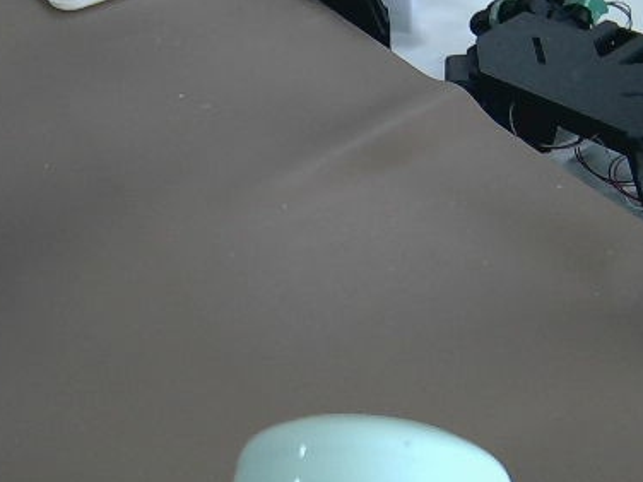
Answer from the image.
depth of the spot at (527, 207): 63 centimeters
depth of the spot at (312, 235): 63 centimeters
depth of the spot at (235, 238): 64 centimeters
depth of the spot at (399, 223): 63 centimeters
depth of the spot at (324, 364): 53 centimeters
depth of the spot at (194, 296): 59 centimeters
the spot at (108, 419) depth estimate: 51 centimeters
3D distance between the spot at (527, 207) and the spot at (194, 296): 27 centimeters
